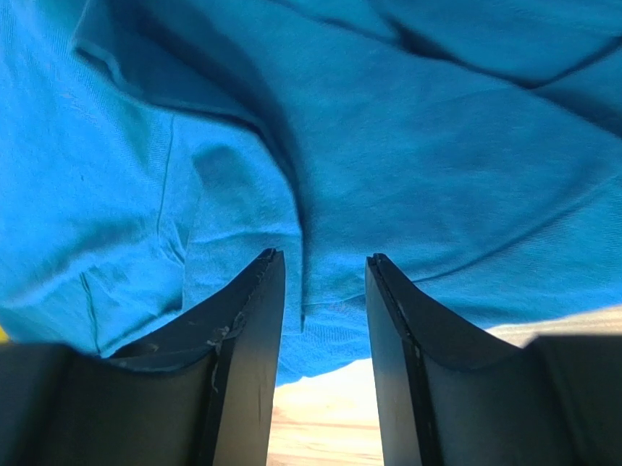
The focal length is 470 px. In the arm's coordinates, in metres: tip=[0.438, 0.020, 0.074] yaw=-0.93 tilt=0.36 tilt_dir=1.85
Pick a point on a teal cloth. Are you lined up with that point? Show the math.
Teal cloth: pixel (478, 110)
Where the gripper would land: (358, 178)
Error right in the image ≈ 0.037 m
Error up in the image ≈ 0.035 m
Image right, in the arm's axes = (cos(yaw), sin(yaw)) = (cos(-0.93), sin(-0.93)) = (0.598, -0.802)
Image up, in the arm's axes = (-sin(yaw), cos(yaw)) = (0.802, 0.598)
Move = error right · image right + error up · image up = 0.037 · (0.598, -0.802) + 0.035 · (0.802, 0.598) = (0.050, -0.009) m
New position = tip + move = (0.438, 0.020) + (0.050, -0.009) = (0.488, 0.011) m
Length of the move = √(0.050² + (-0.009)²) = 0.051 m
Lined up (within 0.02 m)? 0.051 ≥ 0.02, so no
